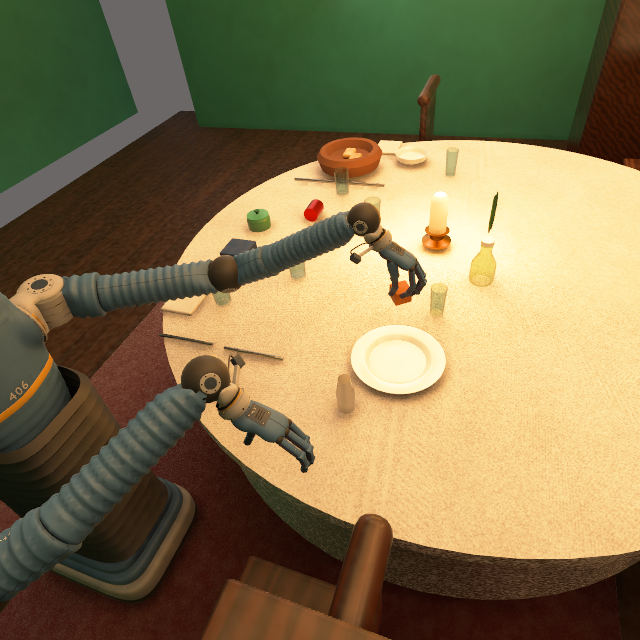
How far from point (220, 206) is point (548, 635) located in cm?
359.5

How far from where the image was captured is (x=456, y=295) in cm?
167.8

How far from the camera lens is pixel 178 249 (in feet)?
11.559

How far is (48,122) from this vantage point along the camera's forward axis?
4996mm

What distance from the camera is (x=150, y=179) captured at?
4.536 meters

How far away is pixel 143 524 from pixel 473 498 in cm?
118.3

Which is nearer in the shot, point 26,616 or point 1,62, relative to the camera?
point 26,616

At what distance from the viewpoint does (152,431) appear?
0.750 m

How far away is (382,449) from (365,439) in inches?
2.19

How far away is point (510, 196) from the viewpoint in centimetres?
216.3

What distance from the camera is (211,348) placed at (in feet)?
5.229

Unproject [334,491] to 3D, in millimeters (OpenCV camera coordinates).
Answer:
(37, 440, 1166)

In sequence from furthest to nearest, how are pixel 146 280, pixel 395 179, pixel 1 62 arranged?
1. pixel 1 62
2. pixel 395 179
3. pixel 146 280

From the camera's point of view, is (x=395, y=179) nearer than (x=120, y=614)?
No

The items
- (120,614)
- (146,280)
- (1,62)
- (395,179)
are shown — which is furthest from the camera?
(1,62)

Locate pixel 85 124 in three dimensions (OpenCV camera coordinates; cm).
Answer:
(-281.1, -234.3, 544.4)

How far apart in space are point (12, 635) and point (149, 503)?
2.275ft

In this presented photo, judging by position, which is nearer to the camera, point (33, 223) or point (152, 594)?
point (152, 594)

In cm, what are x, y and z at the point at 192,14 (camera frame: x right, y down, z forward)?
(-131.5, -315.1, 468.5)

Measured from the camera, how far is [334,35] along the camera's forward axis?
4.371 metres

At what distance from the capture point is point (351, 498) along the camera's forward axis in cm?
114.8

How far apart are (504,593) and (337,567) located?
1.974 feet

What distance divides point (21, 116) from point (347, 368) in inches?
199.68
